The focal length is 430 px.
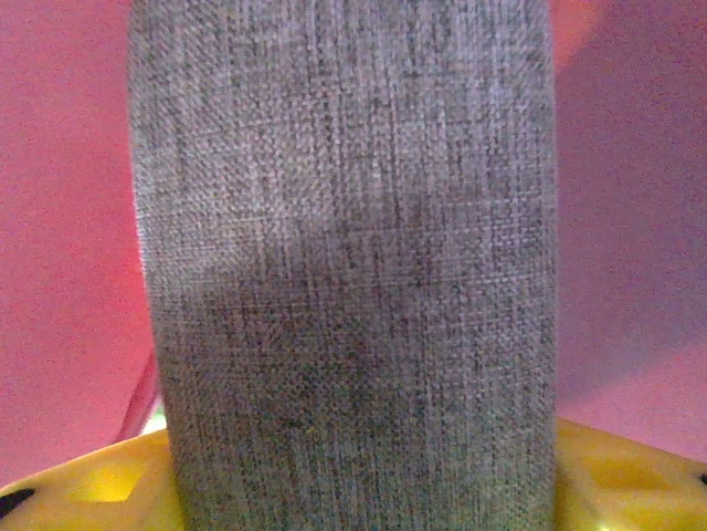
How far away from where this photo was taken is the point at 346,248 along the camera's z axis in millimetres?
57

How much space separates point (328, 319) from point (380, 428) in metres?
0.018

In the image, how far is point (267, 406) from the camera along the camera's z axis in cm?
6.1

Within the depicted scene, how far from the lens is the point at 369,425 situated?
61 millimetres

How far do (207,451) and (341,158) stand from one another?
47 mm

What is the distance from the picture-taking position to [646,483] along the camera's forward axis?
0.216 feet

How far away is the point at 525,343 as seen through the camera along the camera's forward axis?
6.1 cm

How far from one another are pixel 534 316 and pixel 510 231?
0.042 feet

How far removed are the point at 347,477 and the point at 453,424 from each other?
0.017 metres

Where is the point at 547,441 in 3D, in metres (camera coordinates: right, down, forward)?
(0.029, 0.027, 0.065)

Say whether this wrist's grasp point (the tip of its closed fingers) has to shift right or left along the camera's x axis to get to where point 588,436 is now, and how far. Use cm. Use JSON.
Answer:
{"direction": "right", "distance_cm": 3.9}

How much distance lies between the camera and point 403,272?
0.058m

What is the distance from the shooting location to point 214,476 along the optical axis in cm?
6.4

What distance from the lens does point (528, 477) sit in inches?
2.53

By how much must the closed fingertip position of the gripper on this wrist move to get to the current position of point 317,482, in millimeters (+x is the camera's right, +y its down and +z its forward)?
(-7, -5, -30)

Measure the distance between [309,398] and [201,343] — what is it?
0.68 inches

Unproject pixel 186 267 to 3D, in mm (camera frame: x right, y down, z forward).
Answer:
(-24, 0, 60)

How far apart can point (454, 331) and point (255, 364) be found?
0.028 metres

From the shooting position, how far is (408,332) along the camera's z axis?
59 mm

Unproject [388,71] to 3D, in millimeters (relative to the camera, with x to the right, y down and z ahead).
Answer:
(4, -25, 56)

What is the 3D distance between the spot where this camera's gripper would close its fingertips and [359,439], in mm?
33
